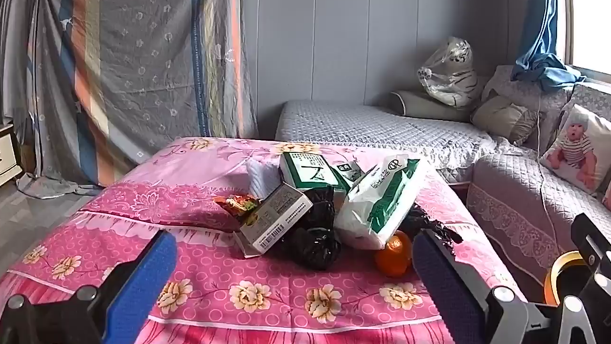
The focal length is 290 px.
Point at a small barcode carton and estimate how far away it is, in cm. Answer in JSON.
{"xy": [284, 207], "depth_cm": 37.6}
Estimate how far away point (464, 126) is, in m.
1.698
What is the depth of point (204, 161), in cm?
65.6
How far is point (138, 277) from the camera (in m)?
0.075
